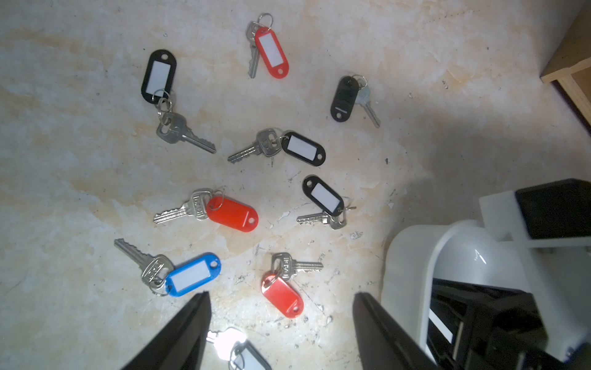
[request] If a robot correctly reported which side of the black-tagged key at <298, 145> the blue tag at <200, 271> is on, what did it report, right or left?
[reply] Left
[request] Sweeping your gaze from the left side of the picture, which of the blue tag at <200, 271> or the black-tagged key at <298, 145> would you notice later?
[reply] The black-tagged key
[request] If detections are sorted by top-left-origin y in descending order, which comes first, the black-tagged key at <298, 145> or the blue tag at <200, 271>?
[reply] The blue tag
